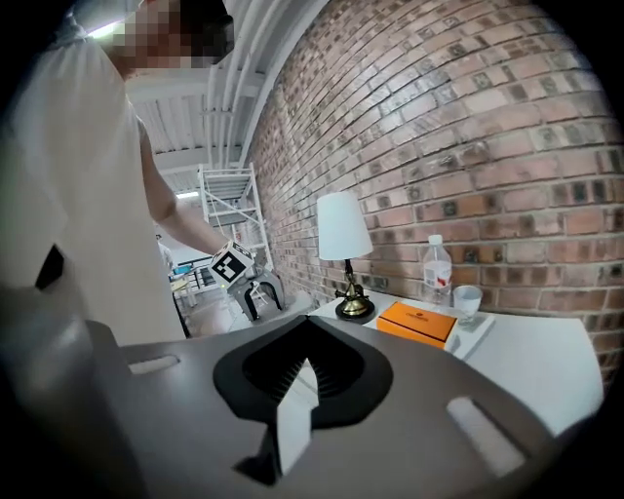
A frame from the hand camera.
Guess how far the lamp at 344,225 is from the lens. I need it in centimeters. Number only. 23.2
Roughly how far is pixel 446,226 from pixel 246,116 in the actual scene (centimeters)? Number only. 154.1
